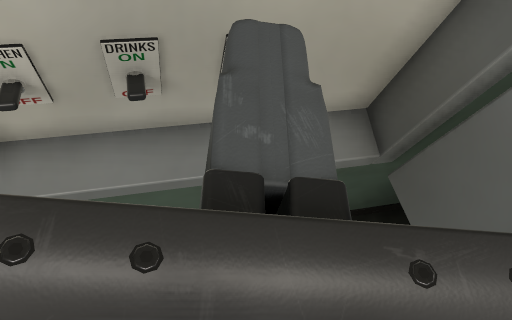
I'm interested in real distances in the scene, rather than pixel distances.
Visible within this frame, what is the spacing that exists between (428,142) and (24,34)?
2.586 feet

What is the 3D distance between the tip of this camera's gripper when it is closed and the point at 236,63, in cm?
2.8

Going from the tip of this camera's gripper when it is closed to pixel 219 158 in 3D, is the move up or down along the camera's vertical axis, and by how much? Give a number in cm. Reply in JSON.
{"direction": "down", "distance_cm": 2.5}

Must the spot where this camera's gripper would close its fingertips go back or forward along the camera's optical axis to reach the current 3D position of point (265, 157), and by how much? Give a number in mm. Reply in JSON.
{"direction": "back", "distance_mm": 43}

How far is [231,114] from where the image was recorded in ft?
0.297

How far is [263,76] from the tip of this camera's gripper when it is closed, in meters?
0.029

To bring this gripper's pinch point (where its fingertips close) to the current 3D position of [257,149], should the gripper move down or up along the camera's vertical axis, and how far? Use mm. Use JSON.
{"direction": "down", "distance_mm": 24}

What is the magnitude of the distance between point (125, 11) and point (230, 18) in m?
0.072

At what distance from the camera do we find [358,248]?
0.069m

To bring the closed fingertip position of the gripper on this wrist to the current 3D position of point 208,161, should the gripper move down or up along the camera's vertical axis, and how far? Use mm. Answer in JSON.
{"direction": "down", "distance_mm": 26}

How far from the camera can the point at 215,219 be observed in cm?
6.8

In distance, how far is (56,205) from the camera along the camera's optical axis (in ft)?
0.212

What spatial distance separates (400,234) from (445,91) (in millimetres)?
333

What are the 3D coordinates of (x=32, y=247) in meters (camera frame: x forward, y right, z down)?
(0.060, -0.031, 0.012)

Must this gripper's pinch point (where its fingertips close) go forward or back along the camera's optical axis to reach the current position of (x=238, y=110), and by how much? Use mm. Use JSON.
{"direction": "back", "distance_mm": 37}

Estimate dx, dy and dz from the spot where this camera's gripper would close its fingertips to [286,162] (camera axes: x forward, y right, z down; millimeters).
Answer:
(-42, 6, 26)

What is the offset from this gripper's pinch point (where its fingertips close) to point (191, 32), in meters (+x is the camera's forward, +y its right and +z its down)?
(0.183, -0.047, -0.067)

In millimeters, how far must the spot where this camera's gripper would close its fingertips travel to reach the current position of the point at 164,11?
184

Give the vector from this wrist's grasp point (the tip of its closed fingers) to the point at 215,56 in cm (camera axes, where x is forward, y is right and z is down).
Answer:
(21.7, -3.3, -5.8)

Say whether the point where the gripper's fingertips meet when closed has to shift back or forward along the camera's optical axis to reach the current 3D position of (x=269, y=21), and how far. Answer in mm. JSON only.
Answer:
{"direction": "forward", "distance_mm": 187}
